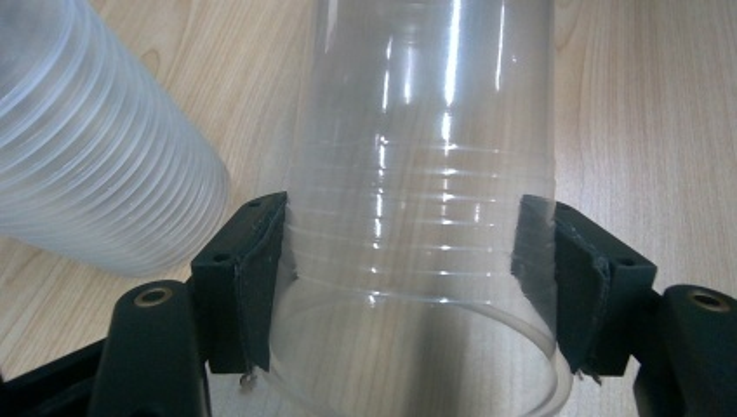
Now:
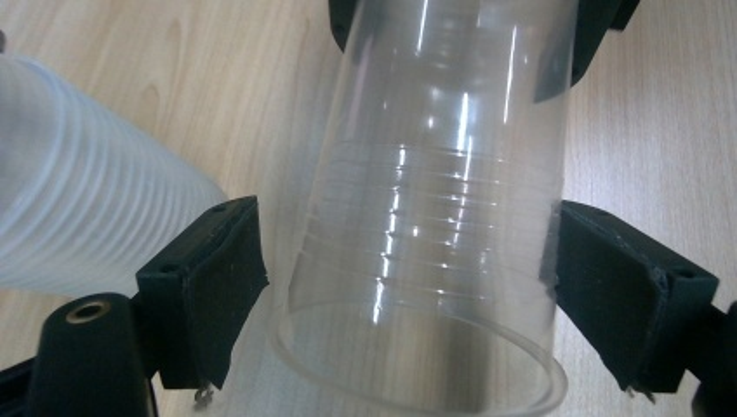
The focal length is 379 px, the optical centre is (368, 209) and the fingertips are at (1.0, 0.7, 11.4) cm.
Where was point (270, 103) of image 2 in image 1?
[281, 78]
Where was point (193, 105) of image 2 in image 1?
[198, 73]
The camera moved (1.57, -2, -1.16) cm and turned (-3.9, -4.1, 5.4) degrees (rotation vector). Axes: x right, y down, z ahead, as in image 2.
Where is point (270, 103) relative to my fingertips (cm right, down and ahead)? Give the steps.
Same point in image 1: (281, 78)
Lens distortion: small
Corrected for the turn = (281, 78) rotated by (3.9, 4.1, -5.4) degrees = (294, 58)
Shift in y = 58 - 103 = -45 px
Pixels from centre = 58 - 209 = -151 px
Depth = (focal length × move down - pixels from centre × move ahead) / shift = (379 × (-2) - (-151) × (-1.16)) / (-45) = (-758 - 175.16) / (-45) = -933.16 / (-45) = 20.7 cm
Right of the camera = (x - centre x) × depth / focal length = (270 - 368) × 20.7 / 379 = -5.4 cm
Down from the camera = (y - centre y) × depth / focal length = (103 - 209) × 20.7 / 379 = -5.8 cm
From the fingertips = (right, down, depth) - fingertips = (-5.4, -5.8, 20.7) - (1.0, 0.7, 11.4) = (-6.4, -6.5, 9.3) cm
Is that point where the fingertips would close? no
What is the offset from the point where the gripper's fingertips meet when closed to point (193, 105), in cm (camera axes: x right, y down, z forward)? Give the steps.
Same point in image 1: (198, 73)
Lens distortion: small
Corrected for the turn = (198, 73) rotated by (3.9, 4.1, -5.4) degrees = (213, 63)
Shift in y = 63 - 105 = -42 px
Pixels from centre = 63 - 209 = -146 px
Depth = (focal length × move down - pixels from centre × move ahead) / shift = (379 × (-2) - (-146) × (-1.16)) / (-42) = (-758 - 169.36) / (-42) = -927.36 / (-42) = 22.1 cm
Right of the camera = (x - centre x) × depth / focal length = (193 - 368) × 22.1 / 379 = -10.2 cm
Down from the camera = (y - centre y) × depth / focal length = (105 - 209) × 22.1 / 379 = -6.1 cm
From the fingertips = (right, down, depth) - fingertips = (-10.2, -6.1, 22.1) - (1.0, 0.7, 11.4) = (-11.2, -6.8, 10.7) cm
Is that point where the fingertips would close? no
